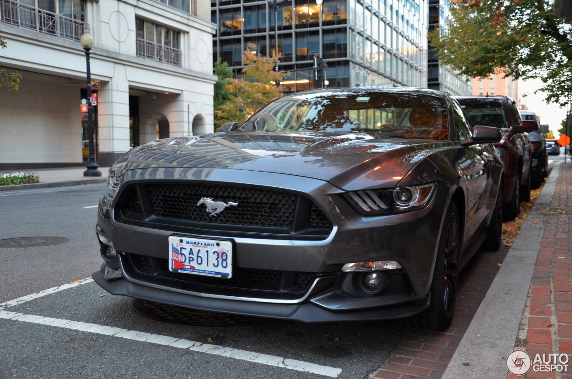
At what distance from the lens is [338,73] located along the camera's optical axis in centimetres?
5272

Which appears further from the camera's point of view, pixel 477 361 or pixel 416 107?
pixel 416 107

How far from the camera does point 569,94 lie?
2262 cm

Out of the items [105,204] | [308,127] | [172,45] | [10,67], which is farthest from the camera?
[172,45]

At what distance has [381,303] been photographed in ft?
9.05

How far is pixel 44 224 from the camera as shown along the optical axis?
7.79 meters

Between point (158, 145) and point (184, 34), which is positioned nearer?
point (158, 145)

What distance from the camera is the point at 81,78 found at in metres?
25.5

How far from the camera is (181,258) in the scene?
9.59ft

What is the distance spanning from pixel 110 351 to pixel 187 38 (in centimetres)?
3095

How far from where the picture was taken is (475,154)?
14.8ft

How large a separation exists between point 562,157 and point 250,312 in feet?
176

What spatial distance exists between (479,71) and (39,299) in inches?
850

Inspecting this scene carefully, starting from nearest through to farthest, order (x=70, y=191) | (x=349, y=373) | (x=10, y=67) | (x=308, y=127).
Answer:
(x=349, y=373), (x=308, y=127), (x=70, y=191), (x=10, y=67)

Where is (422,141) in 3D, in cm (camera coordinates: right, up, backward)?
(95, 33, -380)

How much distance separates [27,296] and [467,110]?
773cm

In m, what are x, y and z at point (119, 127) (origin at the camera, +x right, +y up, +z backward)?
(-8.21, 3.06, -26.98)

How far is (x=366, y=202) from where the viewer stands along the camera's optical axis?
278cm

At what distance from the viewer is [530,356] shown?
2.85m

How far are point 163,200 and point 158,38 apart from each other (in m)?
28.9

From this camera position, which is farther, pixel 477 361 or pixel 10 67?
pixel 10 67

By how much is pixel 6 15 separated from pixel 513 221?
21.5 metres

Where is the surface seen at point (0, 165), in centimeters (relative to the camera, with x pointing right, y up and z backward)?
(-1264, 106, -2414)
